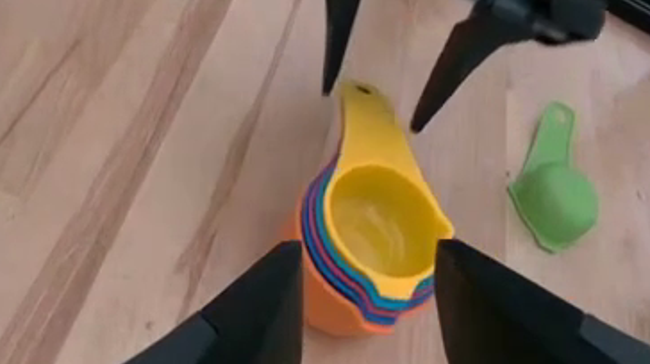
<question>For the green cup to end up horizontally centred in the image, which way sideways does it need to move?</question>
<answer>Left</answer>
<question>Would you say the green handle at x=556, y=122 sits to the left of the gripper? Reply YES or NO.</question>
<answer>NO</answer>
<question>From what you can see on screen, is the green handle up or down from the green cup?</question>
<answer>Up</answer>
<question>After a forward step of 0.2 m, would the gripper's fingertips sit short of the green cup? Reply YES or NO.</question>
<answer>YES</answer>
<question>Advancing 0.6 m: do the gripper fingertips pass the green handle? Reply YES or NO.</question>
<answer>YES</answer>
